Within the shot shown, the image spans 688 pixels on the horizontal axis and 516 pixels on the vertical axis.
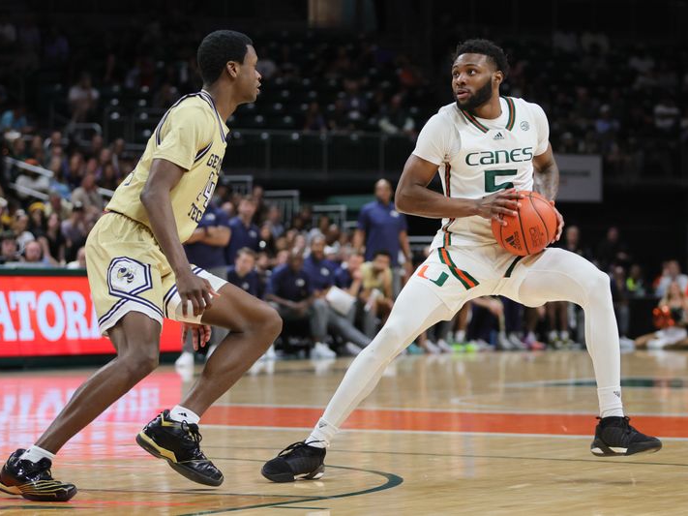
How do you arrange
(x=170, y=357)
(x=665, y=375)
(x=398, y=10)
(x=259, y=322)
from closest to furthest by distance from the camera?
1. (x=259, y=322)
2. (x=665, y=375)
3. (x=170, y=357)
4. (x=398, y=10)

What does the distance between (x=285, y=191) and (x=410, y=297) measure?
19.3m

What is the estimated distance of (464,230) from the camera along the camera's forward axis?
256 inches

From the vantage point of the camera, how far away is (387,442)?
735 cm

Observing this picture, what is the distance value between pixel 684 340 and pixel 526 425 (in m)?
13.8

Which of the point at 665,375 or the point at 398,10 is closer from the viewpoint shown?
the point at 665,375

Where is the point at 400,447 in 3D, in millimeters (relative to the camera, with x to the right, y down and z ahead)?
(304, 1028, 7092)

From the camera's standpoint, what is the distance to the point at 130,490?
5.53 meters

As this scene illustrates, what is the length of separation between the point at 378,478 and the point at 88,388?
1370 millimetres

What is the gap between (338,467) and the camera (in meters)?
6.33

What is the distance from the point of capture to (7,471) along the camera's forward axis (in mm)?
5260

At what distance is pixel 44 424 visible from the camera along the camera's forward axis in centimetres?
865

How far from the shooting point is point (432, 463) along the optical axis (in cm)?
640

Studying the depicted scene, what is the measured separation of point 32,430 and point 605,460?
3.67 meters

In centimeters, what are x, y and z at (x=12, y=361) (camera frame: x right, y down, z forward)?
(-376, 117, 1480)

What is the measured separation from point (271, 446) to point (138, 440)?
174cm

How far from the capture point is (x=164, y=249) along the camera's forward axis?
5.33 m

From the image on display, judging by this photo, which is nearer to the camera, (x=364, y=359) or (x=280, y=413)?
(x=364, y=359)

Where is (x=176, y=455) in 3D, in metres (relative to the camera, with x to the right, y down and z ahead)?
(-0.70, 0.83, 5.49)

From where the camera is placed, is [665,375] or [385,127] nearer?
[665,375]

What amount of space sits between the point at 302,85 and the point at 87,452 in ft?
68.6

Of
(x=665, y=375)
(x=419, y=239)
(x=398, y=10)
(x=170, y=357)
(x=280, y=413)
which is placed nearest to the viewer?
(x=280, y=413)

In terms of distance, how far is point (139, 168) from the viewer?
5.73 m
